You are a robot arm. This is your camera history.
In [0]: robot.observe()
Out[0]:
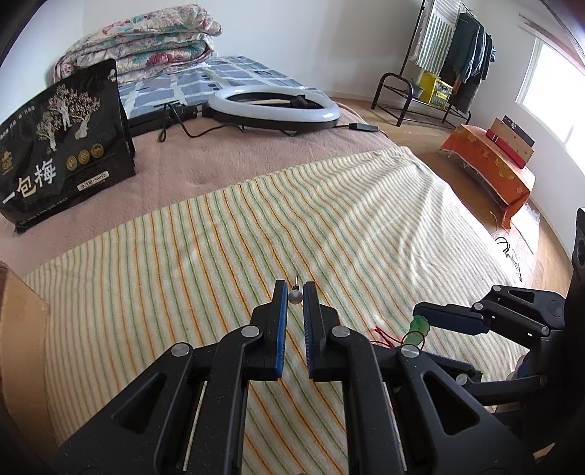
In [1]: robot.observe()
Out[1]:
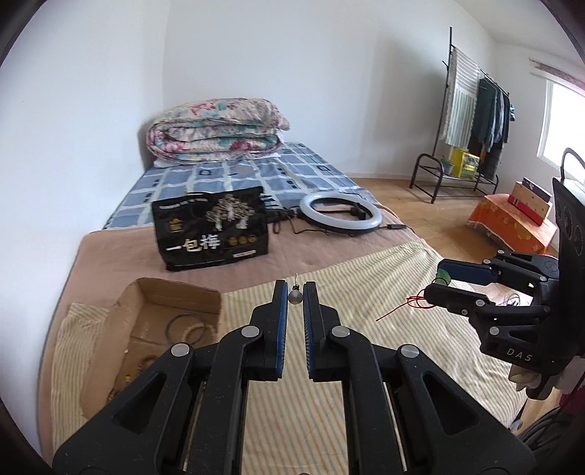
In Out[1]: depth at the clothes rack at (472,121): 148.9 cm
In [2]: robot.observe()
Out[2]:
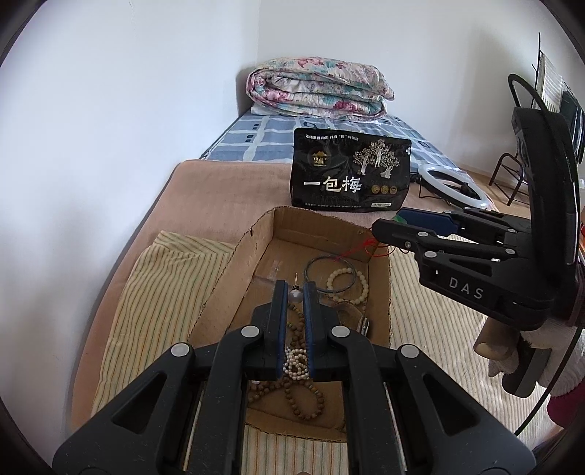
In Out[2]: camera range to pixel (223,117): 79.8 cm
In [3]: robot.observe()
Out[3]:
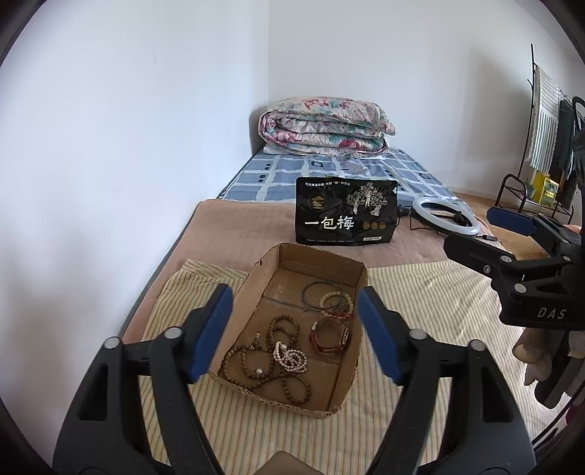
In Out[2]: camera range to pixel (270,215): 31.2 cm
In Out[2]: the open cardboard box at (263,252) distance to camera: 32.1 cm
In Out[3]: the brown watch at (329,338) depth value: 30.8 cm
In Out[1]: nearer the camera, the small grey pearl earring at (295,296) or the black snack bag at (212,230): the small grey pearl earring
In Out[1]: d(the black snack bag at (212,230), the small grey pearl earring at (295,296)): 36.0 cm
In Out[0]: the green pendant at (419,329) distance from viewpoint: 12.3 cm
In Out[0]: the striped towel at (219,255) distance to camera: 17.3 cm
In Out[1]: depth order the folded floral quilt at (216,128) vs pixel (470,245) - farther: pixel (470,245)
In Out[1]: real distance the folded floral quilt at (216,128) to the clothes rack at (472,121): 226.6 cm
